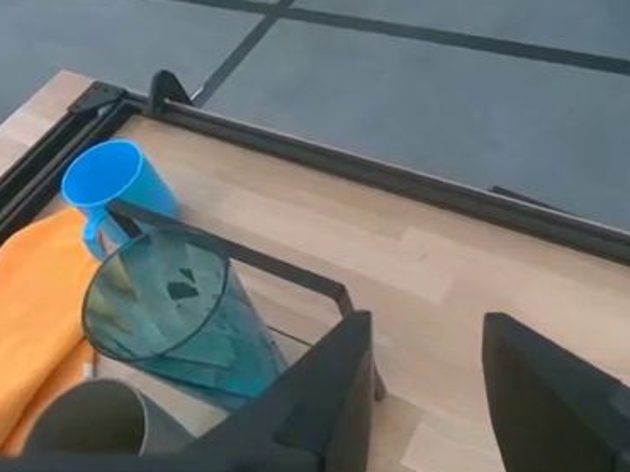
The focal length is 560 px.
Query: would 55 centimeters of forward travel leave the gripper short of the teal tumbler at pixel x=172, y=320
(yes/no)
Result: no
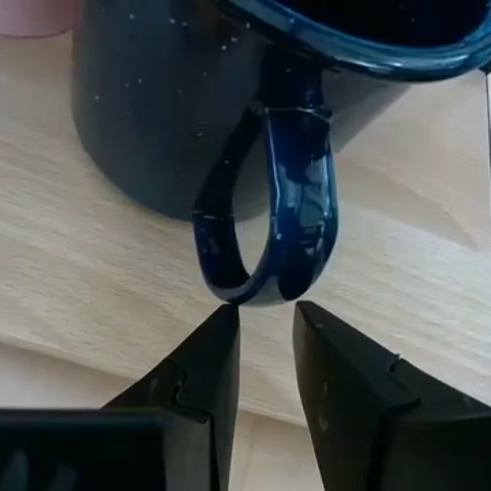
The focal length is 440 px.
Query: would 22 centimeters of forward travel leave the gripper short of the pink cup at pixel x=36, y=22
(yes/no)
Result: no
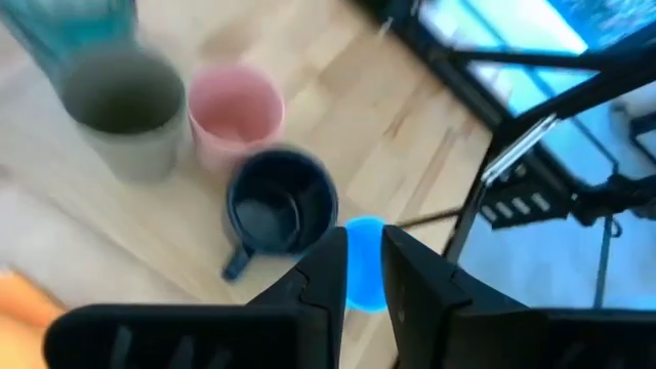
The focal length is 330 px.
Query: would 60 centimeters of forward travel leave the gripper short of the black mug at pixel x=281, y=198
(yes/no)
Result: no
